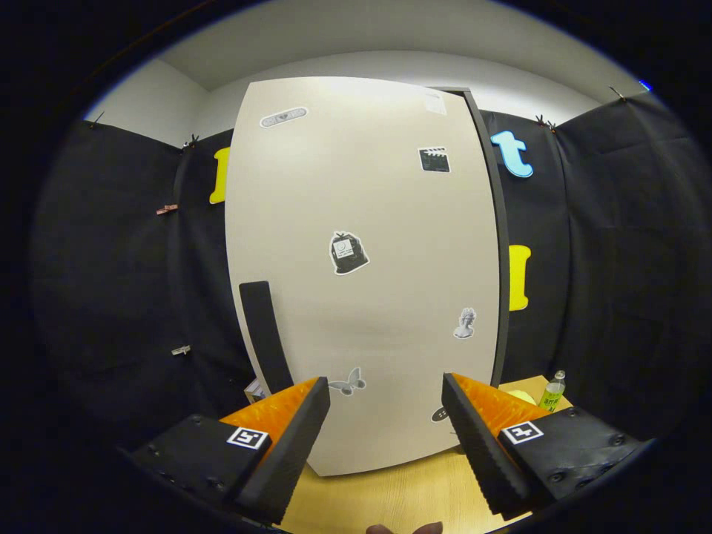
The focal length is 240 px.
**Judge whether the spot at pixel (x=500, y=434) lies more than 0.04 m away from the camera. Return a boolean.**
True

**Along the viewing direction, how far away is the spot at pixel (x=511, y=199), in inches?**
About 32.7 in.

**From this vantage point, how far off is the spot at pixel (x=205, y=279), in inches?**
Depth: 31.4 in.

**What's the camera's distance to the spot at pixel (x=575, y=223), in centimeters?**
I'd say 75.1 cm.

